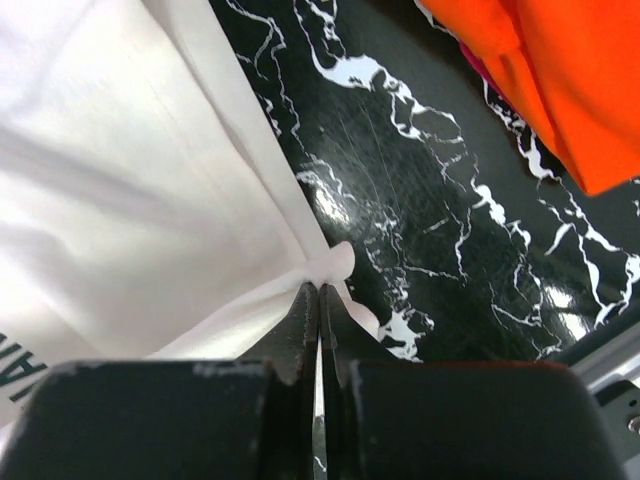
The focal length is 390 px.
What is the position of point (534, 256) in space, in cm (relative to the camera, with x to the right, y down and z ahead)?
(13.0, 0.8, 24.1)

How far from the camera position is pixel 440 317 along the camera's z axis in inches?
9.68

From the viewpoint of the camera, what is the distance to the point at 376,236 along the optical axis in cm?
22.1

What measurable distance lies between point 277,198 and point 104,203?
3.27 inches

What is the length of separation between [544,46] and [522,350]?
0.630ft

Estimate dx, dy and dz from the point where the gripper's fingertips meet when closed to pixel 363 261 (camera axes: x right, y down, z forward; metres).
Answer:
(0.024, -0.009, 0.076)

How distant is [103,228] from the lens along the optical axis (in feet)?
0.621

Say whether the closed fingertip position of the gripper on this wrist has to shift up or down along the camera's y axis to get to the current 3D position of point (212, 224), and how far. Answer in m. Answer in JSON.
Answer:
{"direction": "up", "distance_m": 0.029}

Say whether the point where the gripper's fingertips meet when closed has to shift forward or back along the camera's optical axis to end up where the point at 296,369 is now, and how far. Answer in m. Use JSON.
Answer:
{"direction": "back", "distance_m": 0.076}

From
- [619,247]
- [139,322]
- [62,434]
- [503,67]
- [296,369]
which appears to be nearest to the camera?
[62,434]

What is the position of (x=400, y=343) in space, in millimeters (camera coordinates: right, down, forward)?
(49, 63, 248)

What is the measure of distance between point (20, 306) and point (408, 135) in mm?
216

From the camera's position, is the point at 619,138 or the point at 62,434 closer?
the point at 62,434

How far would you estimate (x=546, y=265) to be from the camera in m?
0.244

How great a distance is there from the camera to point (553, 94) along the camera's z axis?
17.5cm

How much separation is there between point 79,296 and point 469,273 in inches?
8.53

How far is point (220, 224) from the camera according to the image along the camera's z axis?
20.1 cm

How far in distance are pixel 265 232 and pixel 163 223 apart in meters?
0.051

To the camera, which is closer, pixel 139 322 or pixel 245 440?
pixel 245 440

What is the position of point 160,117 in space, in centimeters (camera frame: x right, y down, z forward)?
(-7.7, -6.0, 18.3)

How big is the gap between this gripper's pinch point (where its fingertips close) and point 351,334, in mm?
54

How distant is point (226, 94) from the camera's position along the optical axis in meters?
0.185

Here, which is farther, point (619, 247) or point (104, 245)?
point (619, 247)

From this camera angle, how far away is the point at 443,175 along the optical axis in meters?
0.215

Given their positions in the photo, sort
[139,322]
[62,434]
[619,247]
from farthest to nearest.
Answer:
[619,247] → [139,322] → [62,434]

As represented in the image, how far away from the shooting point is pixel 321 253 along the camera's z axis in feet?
0.716

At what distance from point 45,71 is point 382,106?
0.155 meters
